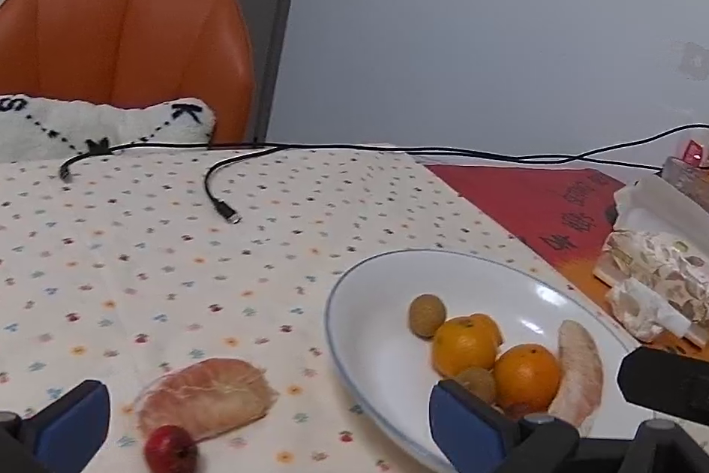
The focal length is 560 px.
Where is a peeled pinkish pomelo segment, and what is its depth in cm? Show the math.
Position in the image: (217, 396)
Edge pixels: (191, 365), (217, 435)
Apparent size = √((217 − 191)² + (435 − 365)²) = 75 px
Real size ≈ 3.6 cm
Distance from the camera = focal length × real size ÷ apparent size = 560 × 3.6 ÷ 75 = 26.9 cm
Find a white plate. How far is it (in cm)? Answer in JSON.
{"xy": [383, 365], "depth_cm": 31.7}
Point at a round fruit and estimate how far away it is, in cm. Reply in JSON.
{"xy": [463, 344], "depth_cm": 30.0}
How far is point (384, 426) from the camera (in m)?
0.23
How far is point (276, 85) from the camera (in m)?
1.91
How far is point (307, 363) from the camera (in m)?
0.32
